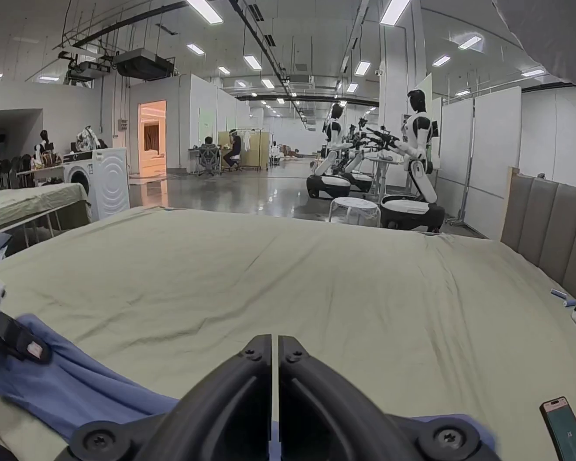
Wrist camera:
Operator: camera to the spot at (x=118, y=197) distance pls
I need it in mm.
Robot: 2443 millimetres
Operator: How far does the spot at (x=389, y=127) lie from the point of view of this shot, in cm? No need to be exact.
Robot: 544 centimetres
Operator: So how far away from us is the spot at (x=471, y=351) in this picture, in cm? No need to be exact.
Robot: 34 centimetres
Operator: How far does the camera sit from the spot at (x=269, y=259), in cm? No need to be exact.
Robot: 70 centimetres
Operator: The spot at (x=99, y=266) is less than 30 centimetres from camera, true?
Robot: nope
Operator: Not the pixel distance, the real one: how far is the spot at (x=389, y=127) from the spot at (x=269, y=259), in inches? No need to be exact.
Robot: 236 inches
